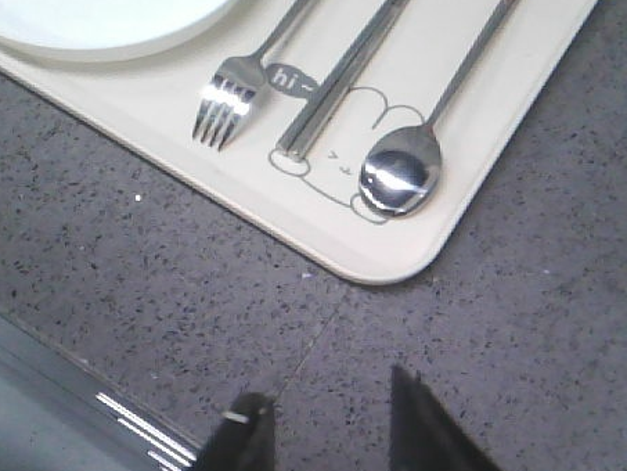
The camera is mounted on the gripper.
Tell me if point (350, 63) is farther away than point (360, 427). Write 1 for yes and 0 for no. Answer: 1
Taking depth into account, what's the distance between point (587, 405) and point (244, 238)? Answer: 17 cm
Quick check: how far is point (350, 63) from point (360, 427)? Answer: 19 cm
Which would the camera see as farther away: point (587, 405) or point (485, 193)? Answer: point (485, 193)
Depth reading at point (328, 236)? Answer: 32 cm
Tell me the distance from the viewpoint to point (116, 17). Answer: 37 cm
